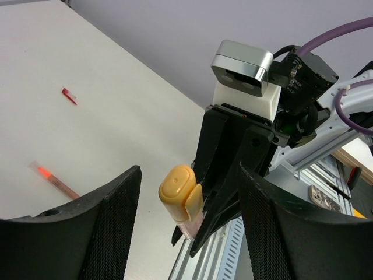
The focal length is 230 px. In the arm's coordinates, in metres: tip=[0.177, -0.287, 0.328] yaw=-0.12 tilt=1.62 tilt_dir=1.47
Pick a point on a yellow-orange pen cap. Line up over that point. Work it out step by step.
Yellow-orange pen cap: at (178, 189)
Going straight down, the gripper lands at: (95, 275)
Error right in the picture: about -0.012 m, after correcting for the viewing angle (in raw pixels, the point is right of the landing spot)
Error up in the picture: about -0.027 m, after correcting for the viewing angle (in raw pixels, the point is above the landing spot)
Picture right, in the arm's axes = (cos(yaw), sin(yaw)) = (cos(-0.12), sin(-0.12)) = (0.993, -0.120)
Picture up, in the arm's axes = (-sin(yaw), cos(yaw)) = (0.120, 0.993)
Move = error right * picture right + error up * picture up = -0.012 * (0.993, -0.120) + (-0.027) * (0.120, 0.993) = (-0.015, -0.025) m
Goal = tip + move = (0.177, -0.287) + (-0.015, -0.025) = (0.162, -0.312) m
Length of the move = sqrt((-0.015)^2 + (-0.025)^2) = 0.029 m
Already lined up (within 0.02 m)? 0.029 >= 0.02, so no
